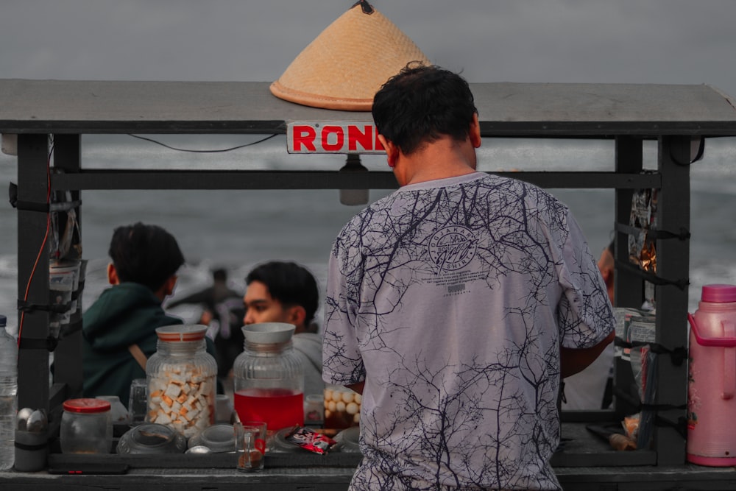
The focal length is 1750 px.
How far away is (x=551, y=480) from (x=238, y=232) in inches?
1301

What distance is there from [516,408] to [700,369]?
2081mm

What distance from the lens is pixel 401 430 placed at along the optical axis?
3281mm

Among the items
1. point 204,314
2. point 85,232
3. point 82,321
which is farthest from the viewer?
point 85,232

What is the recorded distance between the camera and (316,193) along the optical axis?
40.2m

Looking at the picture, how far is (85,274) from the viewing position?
6.30 metres

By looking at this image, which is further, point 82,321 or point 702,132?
point 82,321

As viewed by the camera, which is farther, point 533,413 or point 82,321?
point 82,321

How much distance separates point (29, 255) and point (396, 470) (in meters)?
2.14

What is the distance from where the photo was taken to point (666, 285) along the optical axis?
5.19 meters

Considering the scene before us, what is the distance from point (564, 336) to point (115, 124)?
1.90 meters

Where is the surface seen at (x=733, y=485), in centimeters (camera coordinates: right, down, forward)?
(106, 70, 511)

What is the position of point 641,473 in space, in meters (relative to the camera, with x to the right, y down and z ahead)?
(0.80, 0.67, 5.12)

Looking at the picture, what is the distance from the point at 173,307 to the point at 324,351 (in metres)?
14.5

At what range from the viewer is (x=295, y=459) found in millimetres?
5184

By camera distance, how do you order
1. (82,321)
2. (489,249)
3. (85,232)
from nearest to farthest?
(489,249), (82,321), (85,232)

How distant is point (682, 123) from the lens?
16.5ft

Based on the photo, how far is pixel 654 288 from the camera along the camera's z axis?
18.4 feet

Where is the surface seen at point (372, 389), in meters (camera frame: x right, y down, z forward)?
(0.01, 0.28, 3.35)

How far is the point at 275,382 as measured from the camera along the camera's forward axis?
5.74 metres

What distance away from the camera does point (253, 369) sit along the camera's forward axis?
18.8ft

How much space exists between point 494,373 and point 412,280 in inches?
8.8

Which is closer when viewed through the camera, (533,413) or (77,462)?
(533,413)
